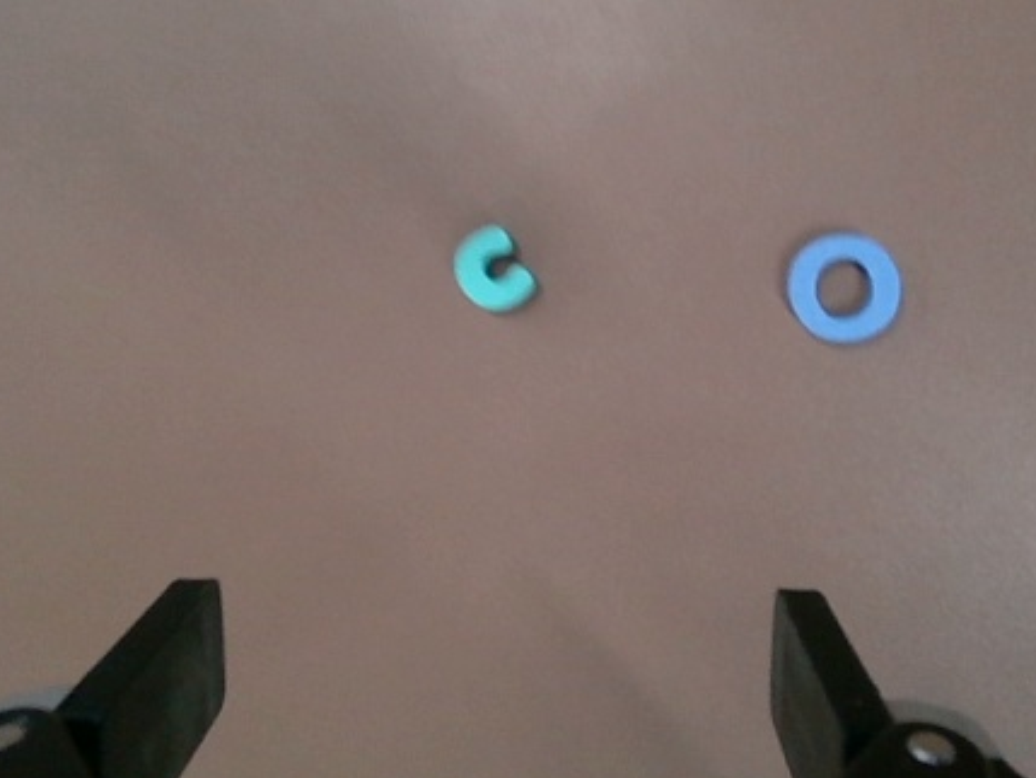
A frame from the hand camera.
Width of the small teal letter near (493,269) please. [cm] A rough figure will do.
2 centimetres.
